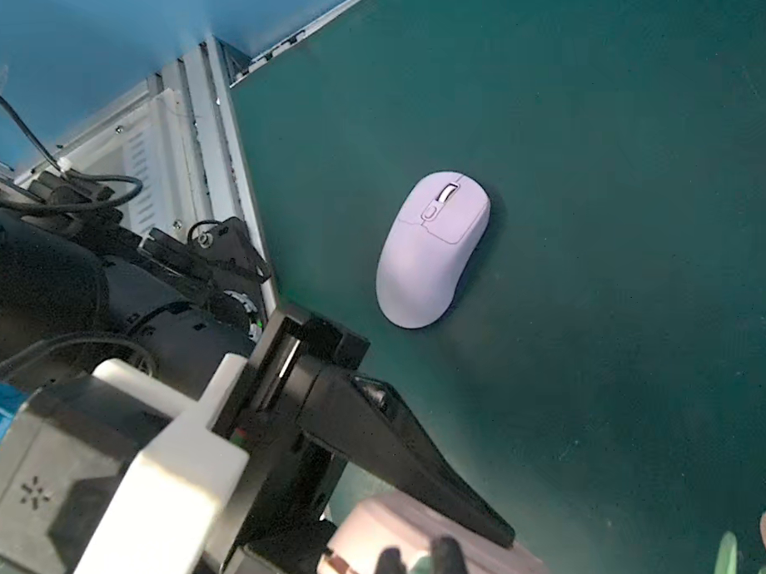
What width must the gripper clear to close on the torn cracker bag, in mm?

not in this picture

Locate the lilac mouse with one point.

<432, 249>

